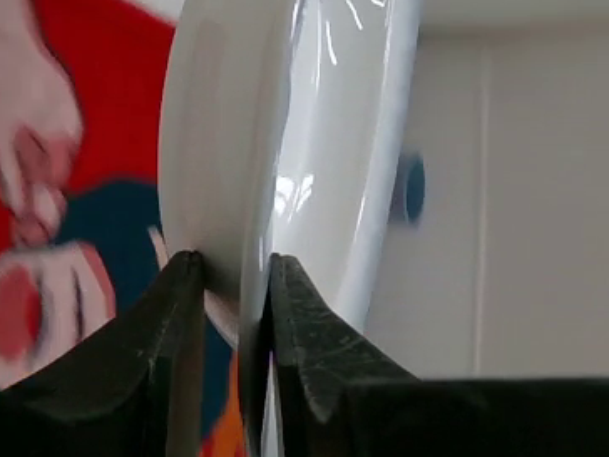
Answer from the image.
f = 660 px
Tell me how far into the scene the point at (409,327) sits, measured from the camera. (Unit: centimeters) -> Roughly 92.4 cm from the viewpoint.
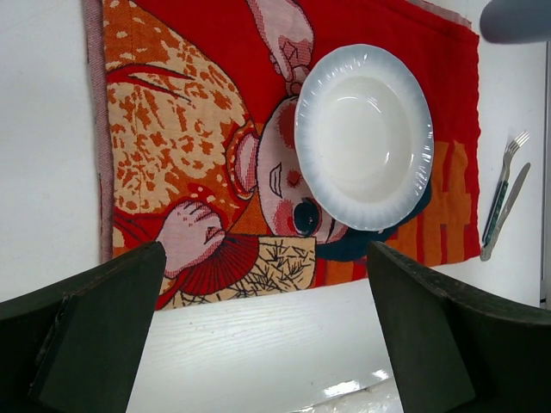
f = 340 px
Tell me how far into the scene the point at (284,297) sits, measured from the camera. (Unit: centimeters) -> Roughly 37.8 cm from the viewpoint.
